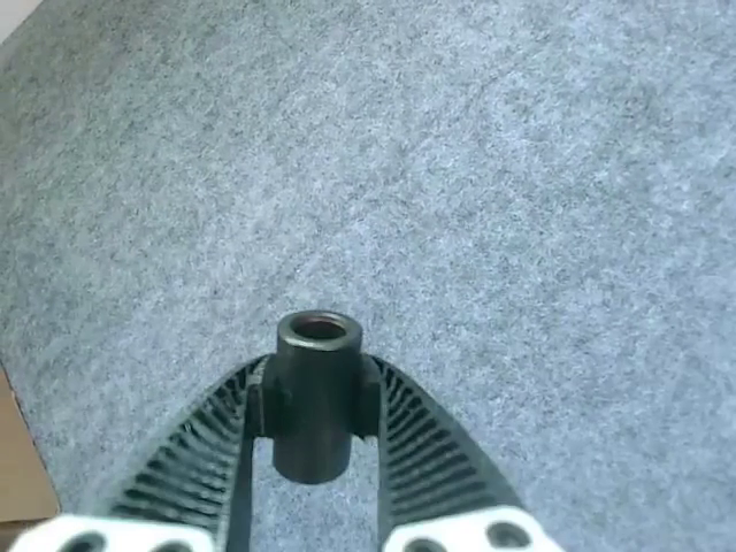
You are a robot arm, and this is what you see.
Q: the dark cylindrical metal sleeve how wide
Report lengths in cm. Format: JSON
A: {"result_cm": 1.5}
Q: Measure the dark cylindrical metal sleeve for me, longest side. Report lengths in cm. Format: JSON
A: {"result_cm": 3.9}
